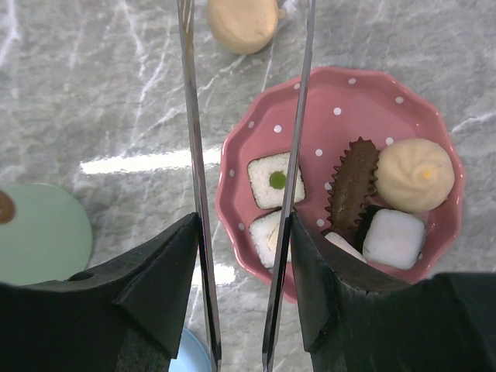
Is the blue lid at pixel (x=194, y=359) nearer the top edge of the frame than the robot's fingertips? No.
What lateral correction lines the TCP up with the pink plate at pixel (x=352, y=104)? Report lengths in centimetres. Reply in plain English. Measured left/right from the fingertips, the pink plate at pixel (x=352, y=104) sits 8.7 centimetres to the right.
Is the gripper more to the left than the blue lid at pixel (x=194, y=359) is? No
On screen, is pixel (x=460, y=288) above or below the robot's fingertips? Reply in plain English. In the image, pixel (x=460, y=288) is below the robot's fingertips.
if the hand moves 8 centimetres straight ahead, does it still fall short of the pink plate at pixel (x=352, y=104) Yes
